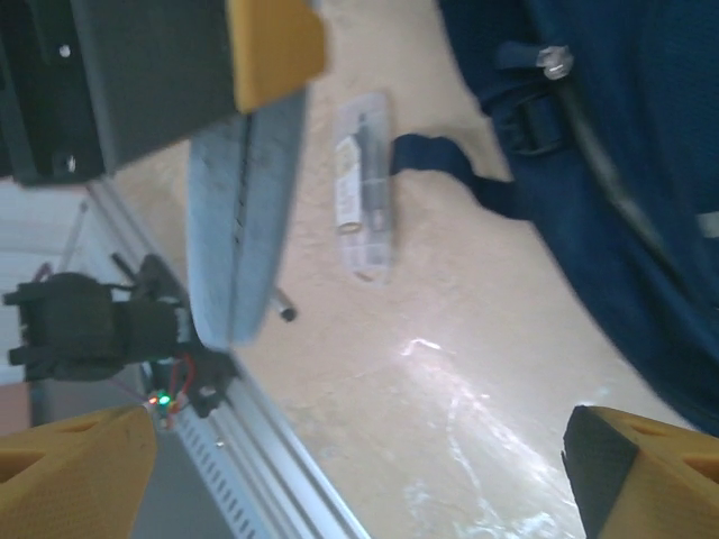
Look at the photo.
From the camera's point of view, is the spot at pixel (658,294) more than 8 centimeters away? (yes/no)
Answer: Yes
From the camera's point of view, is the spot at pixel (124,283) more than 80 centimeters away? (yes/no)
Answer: No
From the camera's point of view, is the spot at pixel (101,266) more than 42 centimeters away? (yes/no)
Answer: Yes
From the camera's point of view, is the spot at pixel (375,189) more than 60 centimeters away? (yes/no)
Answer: No
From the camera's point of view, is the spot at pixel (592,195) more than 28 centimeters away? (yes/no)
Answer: No
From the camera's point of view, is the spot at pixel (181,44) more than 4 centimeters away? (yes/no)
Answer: Yes
